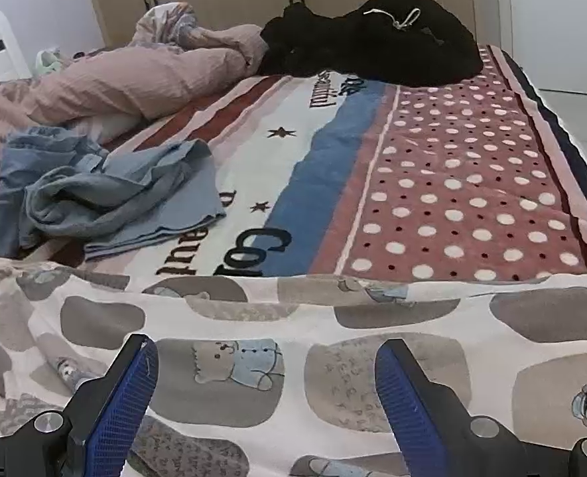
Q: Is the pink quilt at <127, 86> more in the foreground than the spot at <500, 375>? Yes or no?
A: no
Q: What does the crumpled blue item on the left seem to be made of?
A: Woven fabric, perhaps denim
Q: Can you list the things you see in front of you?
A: I see a crumpled blue cloth item, a black garment with a light drawstring, a bunched-up pink cover, a striped and dotted cover, a white cloth with grey and beige patches, and my gripper's fingers.
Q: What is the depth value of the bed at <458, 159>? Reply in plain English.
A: The bed at <458, 159> is at a depth of 0.509 m.
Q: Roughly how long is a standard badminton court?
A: About 13.4 metres
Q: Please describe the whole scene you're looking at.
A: Patterned bedding is spread out in front of my two gripper fingers, with a teddy bear print on the nearest cloth. Crumpled blue fabric lies on the left, and a black garment lies at the far end. A pink cover is bunched up in the far left corner.
